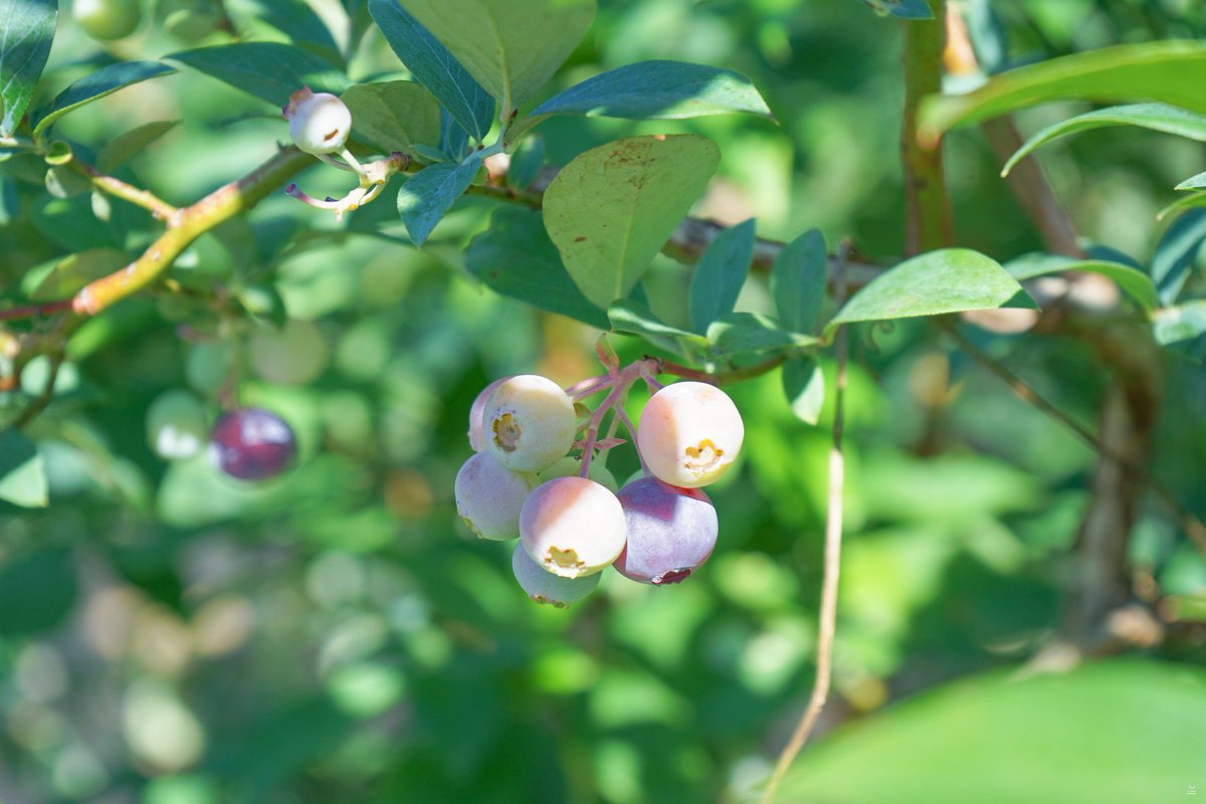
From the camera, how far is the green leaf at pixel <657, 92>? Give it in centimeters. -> Somewhere near 21.1 cm.
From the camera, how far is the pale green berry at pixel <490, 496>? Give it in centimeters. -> Somewhere near 22.2 cm.
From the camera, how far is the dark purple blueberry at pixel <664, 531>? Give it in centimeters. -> Somewhere near 21.9 cm.
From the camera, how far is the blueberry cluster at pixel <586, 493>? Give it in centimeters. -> Somewhere near 21.0 cm.
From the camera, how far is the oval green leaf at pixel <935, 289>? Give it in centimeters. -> Somewhere near 21.9 cm.
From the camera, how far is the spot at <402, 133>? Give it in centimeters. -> Somewhere near 22.7 cm.
